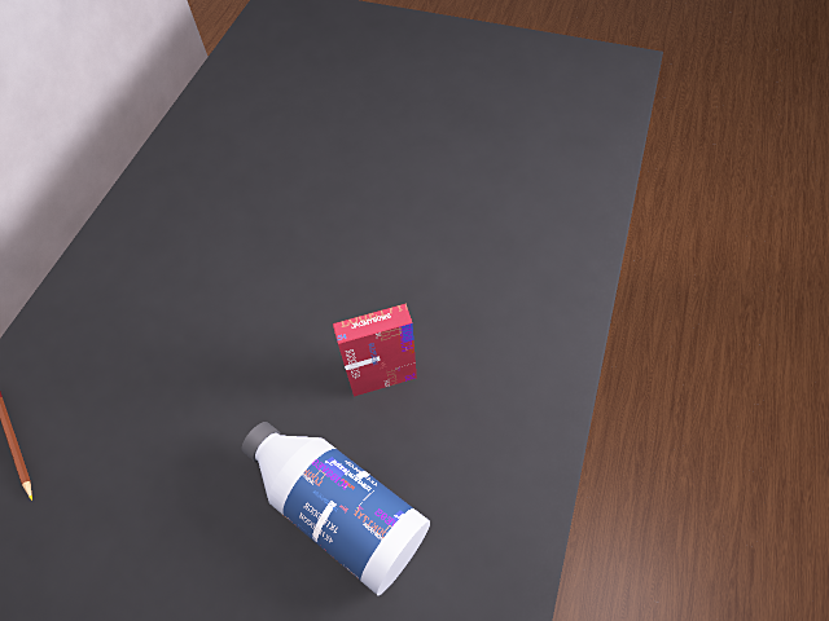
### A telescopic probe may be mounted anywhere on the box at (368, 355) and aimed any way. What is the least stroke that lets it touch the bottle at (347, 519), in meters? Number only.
0.05

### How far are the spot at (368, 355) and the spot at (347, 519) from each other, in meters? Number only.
0.13

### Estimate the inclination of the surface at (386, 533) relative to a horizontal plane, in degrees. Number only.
4

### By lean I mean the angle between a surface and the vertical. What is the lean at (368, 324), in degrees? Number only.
90

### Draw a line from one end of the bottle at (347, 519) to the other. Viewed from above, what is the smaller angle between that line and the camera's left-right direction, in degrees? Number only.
37

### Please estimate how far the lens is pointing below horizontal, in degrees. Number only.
59

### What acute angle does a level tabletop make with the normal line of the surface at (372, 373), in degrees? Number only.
0

